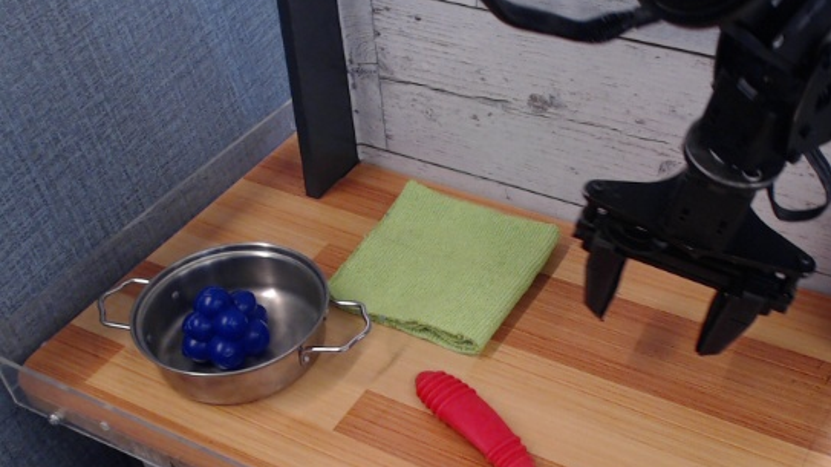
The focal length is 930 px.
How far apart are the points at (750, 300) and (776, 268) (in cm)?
1.8
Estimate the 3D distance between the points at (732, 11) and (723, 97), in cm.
9.7
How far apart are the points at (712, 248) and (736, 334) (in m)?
0.050
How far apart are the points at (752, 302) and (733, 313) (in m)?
0.011
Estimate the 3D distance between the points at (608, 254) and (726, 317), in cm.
6.0
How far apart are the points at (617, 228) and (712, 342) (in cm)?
7.2
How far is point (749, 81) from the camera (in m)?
0.333
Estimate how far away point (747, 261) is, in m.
0.394
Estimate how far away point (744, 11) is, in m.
0.247
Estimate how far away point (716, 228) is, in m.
0.384
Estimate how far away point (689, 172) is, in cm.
36.8
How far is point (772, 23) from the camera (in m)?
0.286
